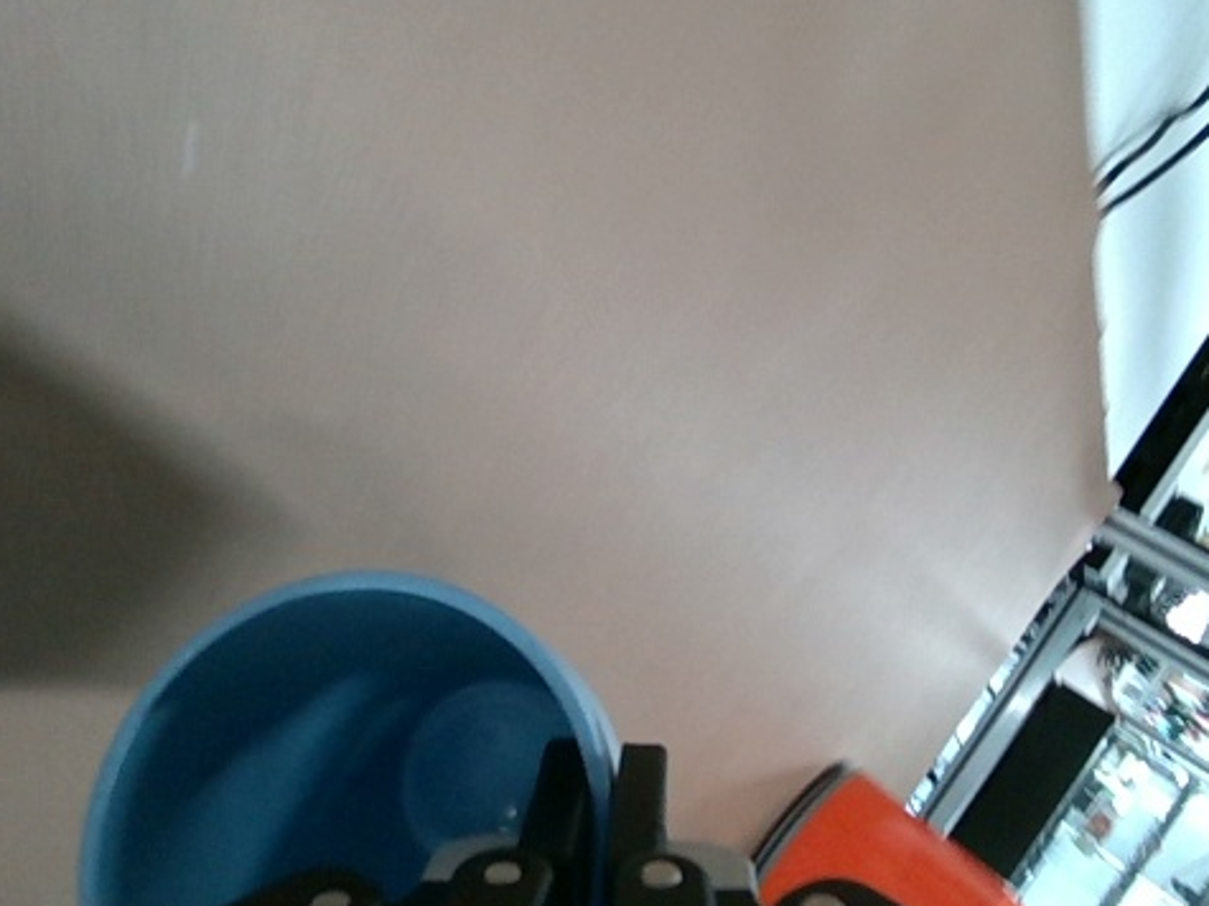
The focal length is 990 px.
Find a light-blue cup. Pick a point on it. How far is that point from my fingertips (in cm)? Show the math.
Where the fingertips would meet: pixel (605, 839), depth ≈ 16.4 cm
Light-blue cup: pixel (362, 721), depth ≈ 21.6 cm
Forward = object depth - fingertip depth = 21.6 - 16.4 = 5.2 cm
Right of the fingertips ≈ -5.7 cm
Down from the fingertips ≈ -0.6 cm
Total distance = √(forward² + right² + down²) = √(5.2² + (-5.7)² + (-0.6)²) = 7.7 cm
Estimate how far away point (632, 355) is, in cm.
33.5
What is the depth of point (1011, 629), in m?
1.181
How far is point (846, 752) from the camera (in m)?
0.848
